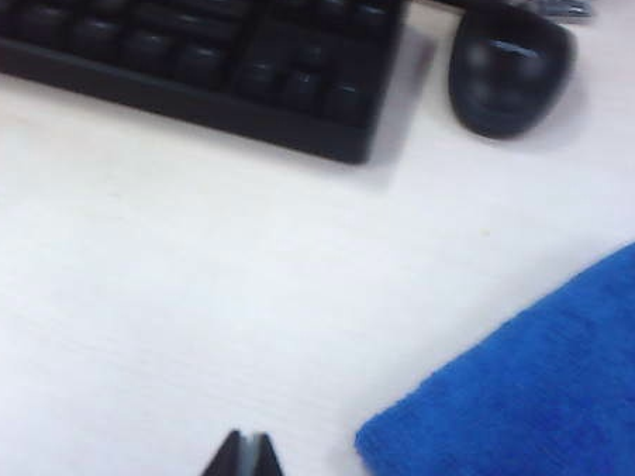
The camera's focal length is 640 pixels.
Query: What depth would a depth sensor at the camera report for the keyboard at (x=175, y=7)?
Result: 0.301 metres
Query: Across, is the black mouse at (x=513, y=57) bigger than 0.079 metres? (Y/N)
Result: N
Query: How far do you reckon the keyboard at (x=175, y=7) is from the black mouse at (x=513, y=57)?
Result: 0.163 metres
